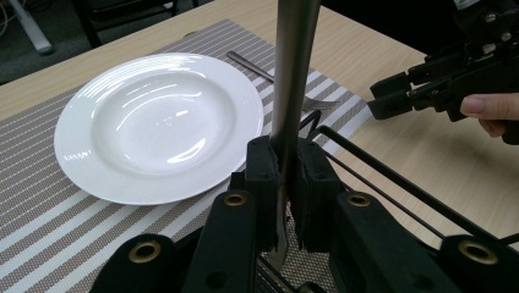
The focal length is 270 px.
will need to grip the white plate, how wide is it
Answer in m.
0.205 metres
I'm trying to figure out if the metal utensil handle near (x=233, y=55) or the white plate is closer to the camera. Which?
the white plate
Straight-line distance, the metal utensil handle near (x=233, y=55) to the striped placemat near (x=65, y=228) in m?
0.300 metres
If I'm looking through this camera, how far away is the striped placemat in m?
0.239 metres
